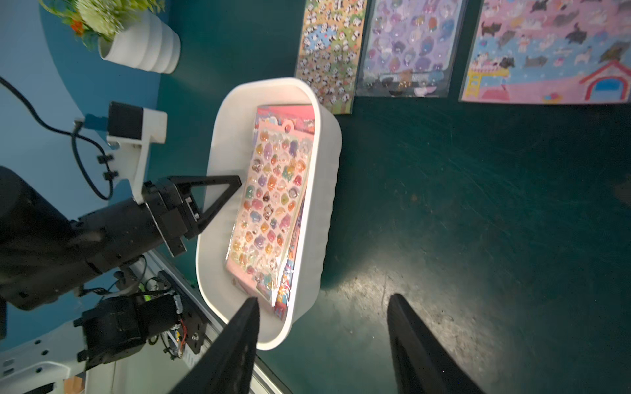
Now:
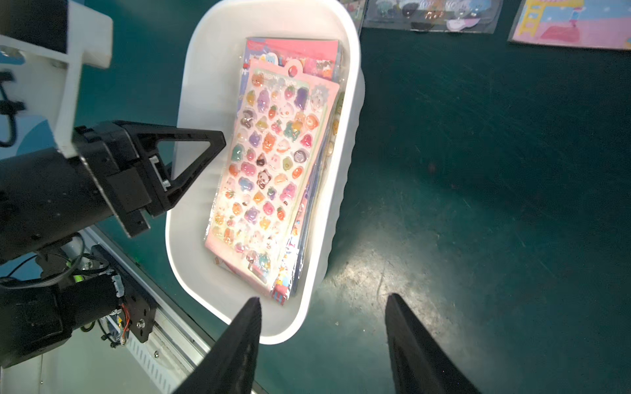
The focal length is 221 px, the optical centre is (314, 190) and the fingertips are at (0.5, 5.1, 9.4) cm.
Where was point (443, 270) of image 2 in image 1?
[431, 281]
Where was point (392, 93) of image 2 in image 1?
[379, 142]
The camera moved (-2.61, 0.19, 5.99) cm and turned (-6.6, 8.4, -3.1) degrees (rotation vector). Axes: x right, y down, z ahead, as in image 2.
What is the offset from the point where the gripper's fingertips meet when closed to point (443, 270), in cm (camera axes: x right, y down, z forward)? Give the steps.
In image 1: (431, 281)
Lens distortion: small
Without the rotation = (431, 281) rotated by (6.6, -8.4, 3.1) degrees = (385, 253)
Parallax in x = 385 - 443 = -58 px
Pixels from centre = 385 - 314 = 71 px
Depth = (focal length * move right - pixels from centre * move ahead) / parallax = (221 * (-2.61) - 71 * 5.99) / (-58) = (-576.81 - 425.29) / (-58) = -1002.1 / (-58) = 17.3 cm
Right of the camera ≈ 10.2 cm
Down from the camera ≈ 5.8 cm
Offset = (right, down, depth) - fingertips = (10.2, 5.8, 17.3) - (0.5, 5.1, 9.4) = (9.7, 0.7, 7.9) cm
Would the fingertips close on that exact spot? no
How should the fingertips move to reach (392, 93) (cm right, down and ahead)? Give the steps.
In image 1: (379, 142)
Lens distortion: small
Without the rotation = (379, 142) rotated by (6.6, -8.4, 3.1) degrees = (350, 119)
Parallax in x = 350 - 392 = -42 px
Pixels from centre = 350 - 314 = 36 px
Depth = (focal length * move right - pixels from centre * move ahead) / parallax = (221 * (-2.61) - 36 * 5.99) / (-42) = (-576.81 - 215.64) / (-42) = -792.45 / (-42) = 18.9 cm
Right of the camera ≈ 6.7 cm
Down from the camera ≈ -7.7 cm
Offset = (right, down, depth) - fingertips = (6.7, -7.7, 18.9) - (0.5, 5.1, 9.4) = (6.2, -12.8, 9.5) cm
Would the fingertips close on that exact spot? no
